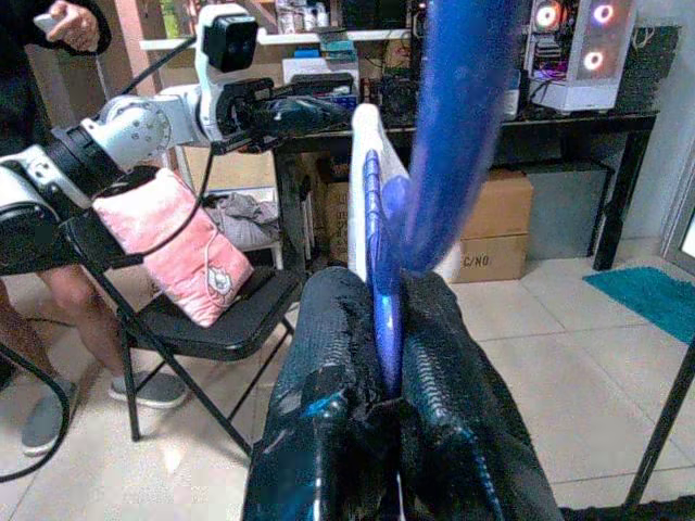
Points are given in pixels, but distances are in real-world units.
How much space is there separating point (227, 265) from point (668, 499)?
1127 millimetres

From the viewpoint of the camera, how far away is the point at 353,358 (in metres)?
0.066

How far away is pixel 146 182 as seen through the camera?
1032 mm

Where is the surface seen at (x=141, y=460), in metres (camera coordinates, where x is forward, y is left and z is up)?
(1.128, 0.527, -0.529)

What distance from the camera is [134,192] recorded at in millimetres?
994

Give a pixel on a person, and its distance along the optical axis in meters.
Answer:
(78, 28), 0.833 meters

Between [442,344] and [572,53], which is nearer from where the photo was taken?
[442,344]

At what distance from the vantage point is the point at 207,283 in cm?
102.8

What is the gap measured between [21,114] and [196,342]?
60.5 cm

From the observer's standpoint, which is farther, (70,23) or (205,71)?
(70,23)

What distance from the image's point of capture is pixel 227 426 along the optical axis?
102.3cm

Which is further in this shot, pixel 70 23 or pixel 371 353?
pixel 70 23

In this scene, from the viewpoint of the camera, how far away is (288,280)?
3.753ft

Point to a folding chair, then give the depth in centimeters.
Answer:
(235, 333), 99.2 centimeters

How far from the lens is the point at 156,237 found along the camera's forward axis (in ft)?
3.246

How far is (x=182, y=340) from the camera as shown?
99.3 centimetres

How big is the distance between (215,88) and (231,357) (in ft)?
2.285

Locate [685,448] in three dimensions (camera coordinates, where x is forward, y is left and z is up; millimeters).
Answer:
(1050, -818, -463)

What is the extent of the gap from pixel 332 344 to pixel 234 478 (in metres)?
1.172
